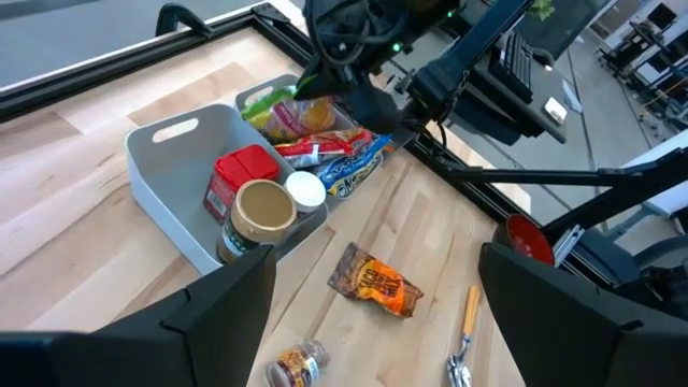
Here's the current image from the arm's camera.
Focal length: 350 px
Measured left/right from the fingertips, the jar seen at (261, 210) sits 89 millimeters to the left.
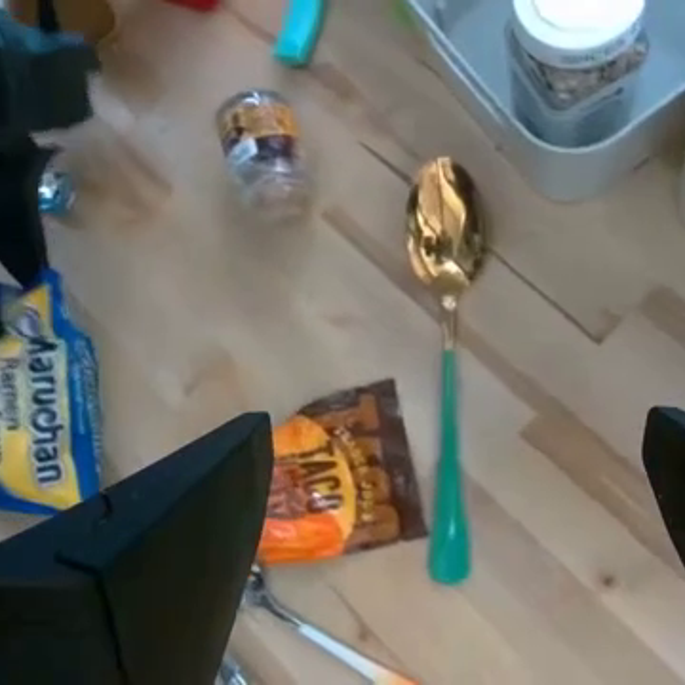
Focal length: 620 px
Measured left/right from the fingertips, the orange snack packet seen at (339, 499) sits 48 millimeters to the left.
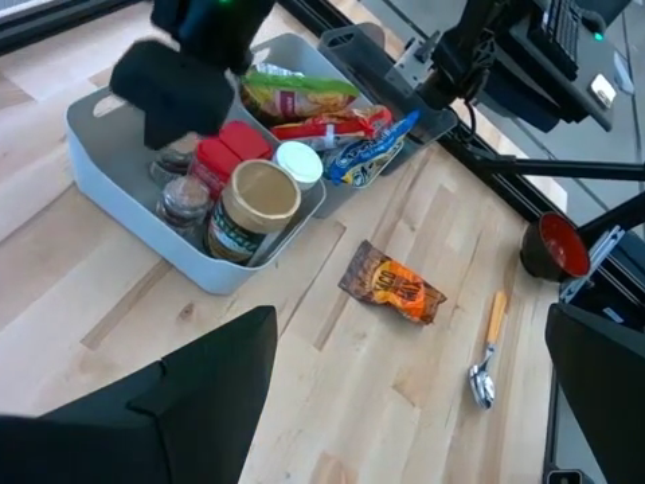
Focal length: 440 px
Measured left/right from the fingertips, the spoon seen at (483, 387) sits 119 millimeters to the right.
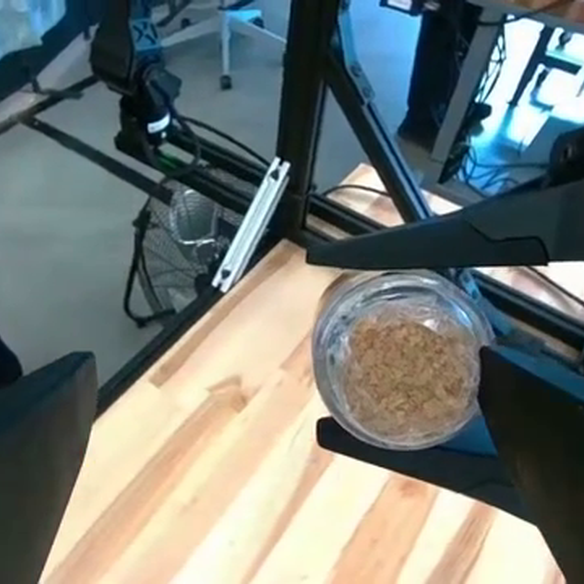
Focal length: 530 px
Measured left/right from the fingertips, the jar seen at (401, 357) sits 21 millimeters to the right.
